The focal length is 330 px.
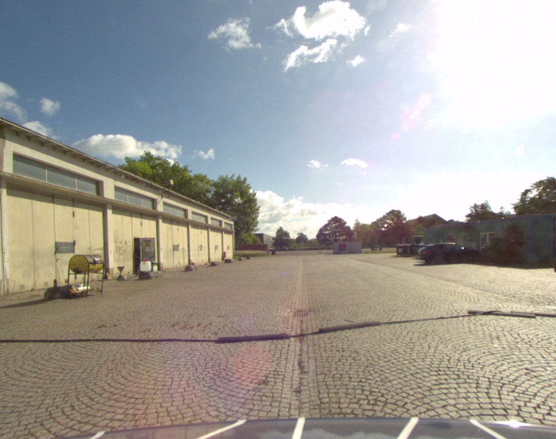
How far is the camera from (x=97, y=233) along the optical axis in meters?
16.6

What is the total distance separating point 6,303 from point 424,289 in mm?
13458

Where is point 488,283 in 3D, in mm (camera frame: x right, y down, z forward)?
(8368, 2558, 12508)

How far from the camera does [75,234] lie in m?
15.0

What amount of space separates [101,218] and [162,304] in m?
8.93

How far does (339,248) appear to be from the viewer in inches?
2802

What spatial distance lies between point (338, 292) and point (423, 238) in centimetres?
3250

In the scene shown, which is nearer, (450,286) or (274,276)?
(450,286)

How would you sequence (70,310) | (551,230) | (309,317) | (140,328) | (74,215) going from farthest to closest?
1. (551,230)
2. (74,215)
3. (70,310)
4. (309,317)
5. (140,328)

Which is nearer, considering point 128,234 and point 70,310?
point 70,310

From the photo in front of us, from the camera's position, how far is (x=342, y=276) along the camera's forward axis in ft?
56.6

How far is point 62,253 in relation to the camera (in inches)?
557

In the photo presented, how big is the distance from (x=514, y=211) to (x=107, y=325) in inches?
2182

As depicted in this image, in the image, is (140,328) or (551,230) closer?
(140,328)

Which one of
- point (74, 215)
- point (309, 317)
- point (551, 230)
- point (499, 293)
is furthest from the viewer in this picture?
point (551, 230)

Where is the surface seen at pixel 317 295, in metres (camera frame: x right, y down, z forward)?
(1.41, 2.66, 11.29)

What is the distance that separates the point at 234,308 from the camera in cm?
935

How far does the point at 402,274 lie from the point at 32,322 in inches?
613

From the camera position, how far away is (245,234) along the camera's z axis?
164 feet

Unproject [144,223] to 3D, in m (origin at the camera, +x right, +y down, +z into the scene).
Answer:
(-8.07, 0.37, 21.25)

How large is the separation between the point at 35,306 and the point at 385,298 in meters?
10.3

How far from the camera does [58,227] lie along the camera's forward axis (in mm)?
14067

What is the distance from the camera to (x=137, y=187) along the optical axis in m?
20.3
